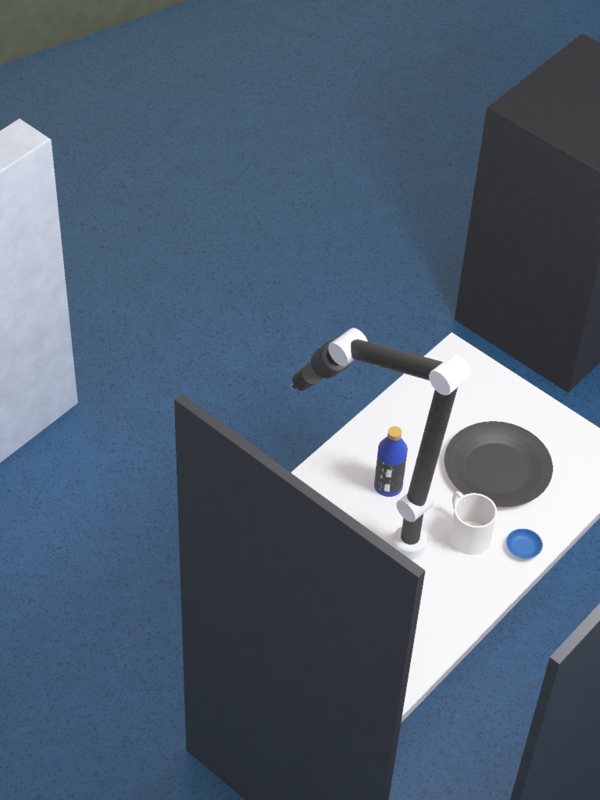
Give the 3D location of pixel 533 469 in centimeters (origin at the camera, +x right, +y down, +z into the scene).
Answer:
(52.3, 15.5, 382.9)

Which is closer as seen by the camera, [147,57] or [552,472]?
[552,472]

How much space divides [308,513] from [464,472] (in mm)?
779

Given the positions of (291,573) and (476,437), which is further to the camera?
(476,437)

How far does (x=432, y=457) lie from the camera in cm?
340.0

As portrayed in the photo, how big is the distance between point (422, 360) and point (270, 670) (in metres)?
0.820

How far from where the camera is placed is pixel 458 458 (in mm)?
3838

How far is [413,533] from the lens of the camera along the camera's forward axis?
3.618 meters

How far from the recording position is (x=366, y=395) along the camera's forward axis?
504.0 centimetres

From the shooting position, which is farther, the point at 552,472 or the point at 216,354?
the point at 216,354

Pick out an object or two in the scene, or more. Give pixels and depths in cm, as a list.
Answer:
- mug (472, 523): 373.1 cm
- bowl (524, 543): 370.1 cm

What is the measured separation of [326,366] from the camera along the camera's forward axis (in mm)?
3429

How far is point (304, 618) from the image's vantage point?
338.5 cm

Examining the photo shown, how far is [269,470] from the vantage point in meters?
3.129

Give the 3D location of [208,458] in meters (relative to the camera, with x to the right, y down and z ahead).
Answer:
(-0.174, 0.113, 3.269)

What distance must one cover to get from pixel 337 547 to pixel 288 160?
278.3 centimetres

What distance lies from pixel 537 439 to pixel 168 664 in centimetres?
120.3

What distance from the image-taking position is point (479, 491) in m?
3.780
